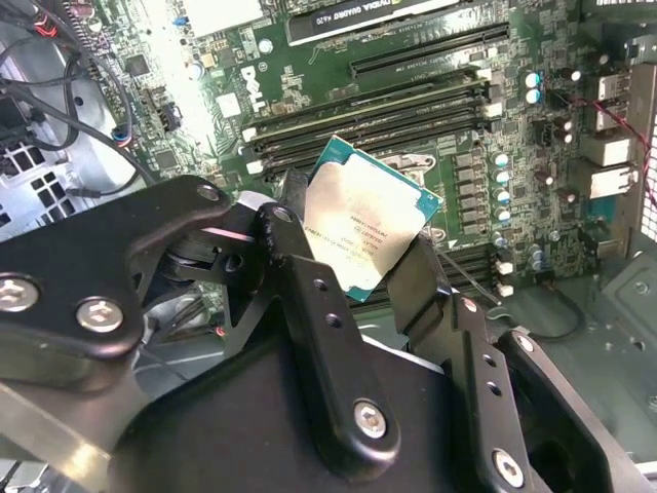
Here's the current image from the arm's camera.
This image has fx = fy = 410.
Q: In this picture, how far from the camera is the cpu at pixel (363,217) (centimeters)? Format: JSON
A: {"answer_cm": 14.2}
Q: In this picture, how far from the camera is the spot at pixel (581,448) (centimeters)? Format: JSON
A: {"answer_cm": 8.8}
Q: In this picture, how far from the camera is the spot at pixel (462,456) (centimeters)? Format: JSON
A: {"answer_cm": 7.0}
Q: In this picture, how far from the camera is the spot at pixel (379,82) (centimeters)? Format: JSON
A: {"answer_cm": 24.8}
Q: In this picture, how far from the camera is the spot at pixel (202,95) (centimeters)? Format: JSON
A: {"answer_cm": 25.3}
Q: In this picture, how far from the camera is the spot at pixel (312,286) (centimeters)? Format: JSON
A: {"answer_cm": 8.5}
